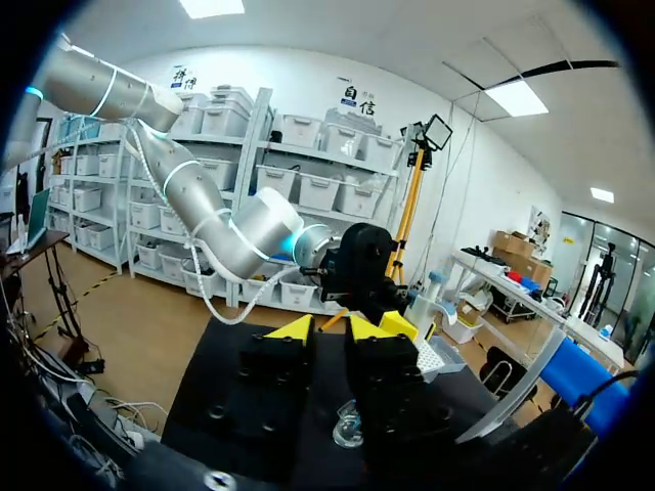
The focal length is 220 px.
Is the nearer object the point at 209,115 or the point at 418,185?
the point at 209,115

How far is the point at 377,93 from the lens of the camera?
6.215 ft

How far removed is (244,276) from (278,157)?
1.683 meters

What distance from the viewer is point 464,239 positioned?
2540mm

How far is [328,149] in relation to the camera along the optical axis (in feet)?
5.016

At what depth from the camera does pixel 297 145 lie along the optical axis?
4.770 ft

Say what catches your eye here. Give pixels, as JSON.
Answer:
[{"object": "beaker", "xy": [348, 423]}]

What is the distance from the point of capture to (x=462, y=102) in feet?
6.340

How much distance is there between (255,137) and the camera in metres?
1.376

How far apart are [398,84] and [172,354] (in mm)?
3187

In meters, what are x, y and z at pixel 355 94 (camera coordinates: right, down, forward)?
(0.247, -1.501, 1.869)

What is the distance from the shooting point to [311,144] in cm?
147.1

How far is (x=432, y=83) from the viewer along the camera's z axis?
177.9 cm

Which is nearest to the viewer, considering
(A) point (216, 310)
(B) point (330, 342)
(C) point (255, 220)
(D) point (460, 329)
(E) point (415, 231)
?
(C) point (255, 220)

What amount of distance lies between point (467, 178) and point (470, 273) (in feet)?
4.492

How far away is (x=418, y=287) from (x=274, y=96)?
2.660m

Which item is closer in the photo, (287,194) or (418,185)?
(287,194)

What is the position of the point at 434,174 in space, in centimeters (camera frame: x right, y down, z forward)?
(118.6, -75.0, 221.8)
